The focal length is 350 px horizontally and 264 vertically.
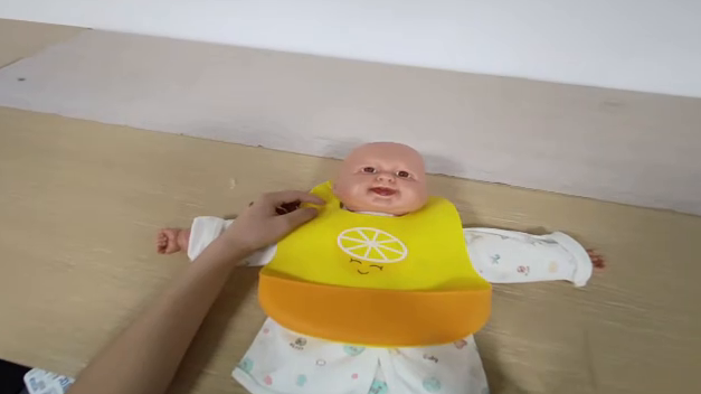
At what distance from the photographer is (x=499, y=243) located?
1.406ft

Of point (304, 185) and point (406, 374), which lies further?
point (304, 185)

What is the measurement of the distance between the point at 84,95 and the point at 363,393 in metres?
0.77

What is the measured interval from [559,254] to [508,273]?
0.07 metres

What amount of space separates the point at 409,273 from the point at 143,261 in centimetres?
30.9

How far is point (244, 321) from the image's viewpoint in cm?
39.3

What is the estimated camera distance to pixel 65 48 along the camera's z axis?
734mm

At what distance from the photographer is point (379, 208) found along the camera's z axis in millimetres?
388

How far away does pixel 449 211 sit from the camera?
16.81 inches

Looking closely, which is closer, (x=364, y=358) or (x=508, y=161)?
(x=364, y=358)

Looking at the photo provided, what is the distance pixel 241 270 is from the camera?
1.332 ft

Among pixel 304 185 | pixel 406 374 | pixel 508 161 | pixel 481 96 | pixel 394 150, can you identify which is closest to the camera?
pixel 406 374

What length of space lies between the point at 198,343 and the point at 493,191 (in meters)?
0.45

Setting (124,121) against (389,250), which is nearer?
(389,250)

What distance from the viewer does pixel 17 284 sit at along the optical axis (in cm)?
39.4

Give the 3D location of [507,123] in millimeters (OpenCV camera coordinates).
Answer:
(273, -169, 597)

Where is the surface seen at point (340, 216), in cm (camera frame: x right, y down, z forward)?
(-1.2, 2.9, 41.9)

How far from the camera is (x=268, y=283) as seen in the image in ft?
1.14

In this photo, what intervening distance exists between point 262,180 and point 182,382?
302 mm

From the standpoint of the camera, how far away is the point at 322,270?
35.3 centimetres

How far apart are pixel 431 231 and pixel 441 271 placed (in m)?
0.06

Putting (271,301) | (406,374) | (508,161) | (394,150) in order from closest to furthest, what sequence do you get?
(406,374) < (271,301) < (394,150) < (508,161)

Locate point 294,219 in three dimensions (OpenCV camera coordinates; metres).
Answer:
(-0.063, 0.032, 0.398)
